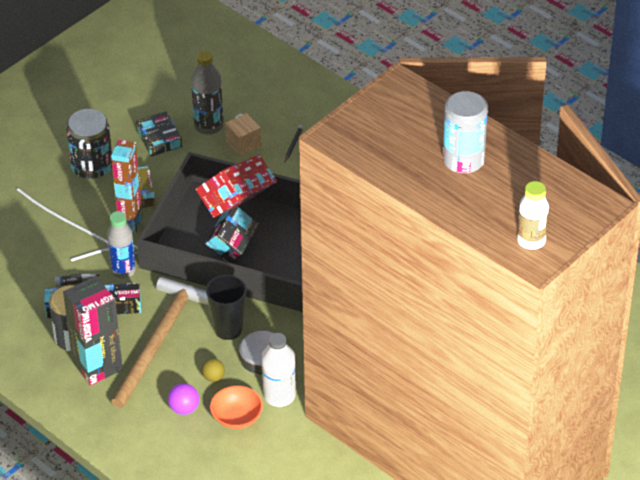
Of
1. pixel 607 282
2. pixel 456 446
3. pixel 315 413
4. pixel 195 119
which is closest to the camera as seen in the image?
pixel 607 282

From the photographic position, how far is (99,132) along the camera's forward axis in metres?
4.615

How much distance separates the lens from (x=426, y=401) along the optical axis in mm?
3944

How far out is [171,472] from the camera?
4186mm

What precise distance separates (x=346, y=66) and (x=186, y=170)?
1.745 meters

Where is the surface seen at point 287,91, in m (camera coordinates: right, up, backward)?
(-0.067, 0.308, -4.868)

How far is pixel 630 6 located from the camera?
5708 mm

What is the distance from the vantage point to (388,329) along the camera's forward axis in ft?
12.790

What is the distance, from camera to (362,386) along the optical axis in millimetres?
4065

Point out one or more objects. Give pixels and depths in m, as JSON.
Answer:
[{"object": "hammer", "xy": [158, 333], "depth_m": 4.379}, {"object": "marker", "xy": [73, 279], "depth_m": 4.490}]

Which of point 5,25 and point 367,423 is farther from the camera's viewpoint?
point 5,25

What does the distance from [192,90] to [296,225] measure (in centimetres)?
36.4

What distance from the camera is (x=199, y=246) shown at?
4.562 metres

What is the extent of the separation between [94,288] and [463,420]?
2.477ft

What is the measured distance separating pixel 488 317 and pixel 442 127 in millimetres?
327

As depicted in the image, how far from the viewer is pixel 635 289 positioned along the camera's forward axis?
4479 millimetres

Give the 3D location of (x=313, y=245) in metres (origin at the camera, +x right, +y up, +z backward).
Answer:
(-0.011, -0.009, -3.914)

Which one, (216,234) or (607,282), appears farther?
(216,234)
